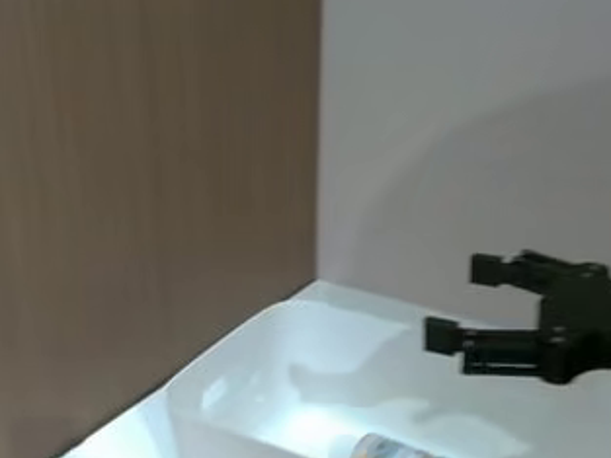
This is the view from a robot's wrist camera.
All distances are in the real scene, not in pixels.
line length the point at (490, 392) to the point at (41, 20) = 44.0 centimetres.
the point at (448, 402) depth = 63.4 centimetres.
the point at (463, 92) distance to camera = 82.0 centimetres.
